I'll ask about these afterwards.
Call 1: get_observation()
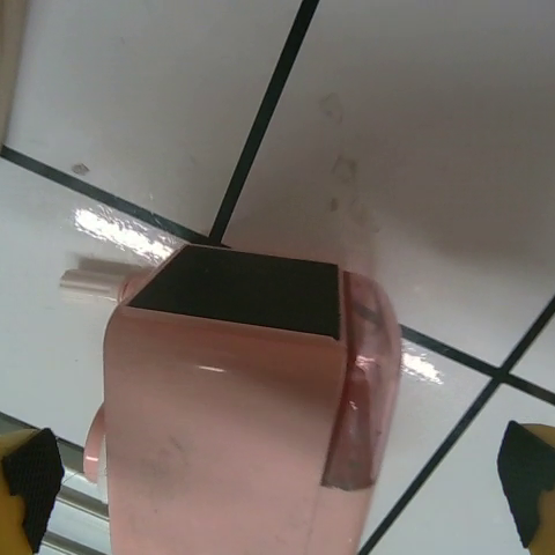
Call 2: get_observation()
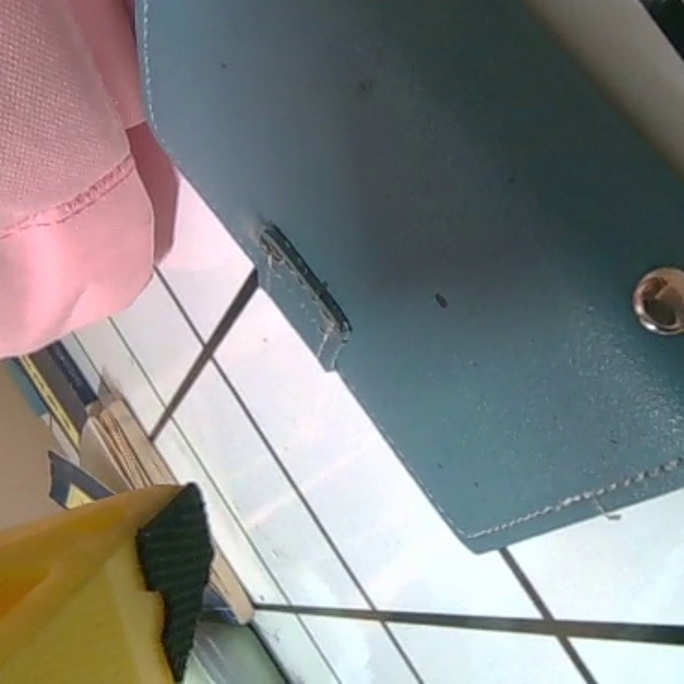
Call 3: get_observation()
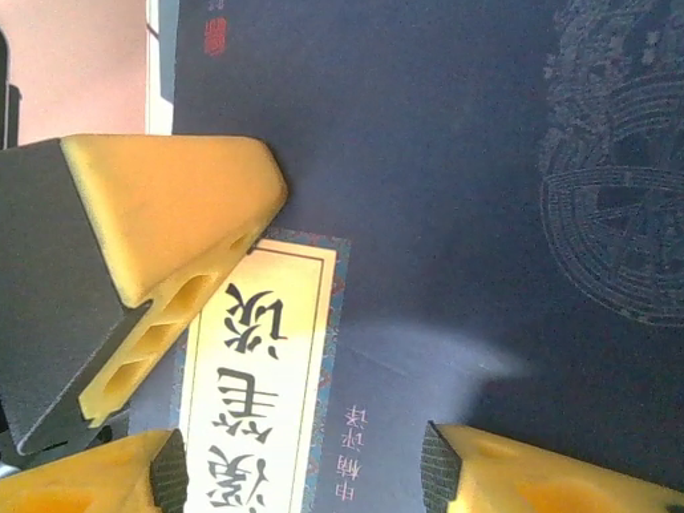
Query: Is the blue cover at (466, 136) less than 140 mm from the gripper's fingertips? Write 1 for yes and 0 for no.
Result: 1
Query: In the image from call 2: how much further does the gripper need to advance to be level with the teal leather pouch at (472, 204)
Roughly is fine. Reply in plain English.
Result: The teal leather pouch at (472, 204): 13 mm.
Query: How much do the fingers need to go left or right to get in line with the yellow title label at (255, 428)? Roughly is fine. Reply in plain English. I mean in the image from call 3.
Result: My estimate is 10 mm left.
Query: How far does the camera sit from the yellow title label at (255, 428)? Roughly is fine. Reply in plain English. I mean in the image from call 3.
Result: The yellow title label at (255, 428) sits about 110 mm away.
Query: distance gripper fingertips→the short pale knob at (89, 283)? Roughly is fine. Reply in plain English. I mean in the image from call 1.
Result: My estimate: 87 mm.
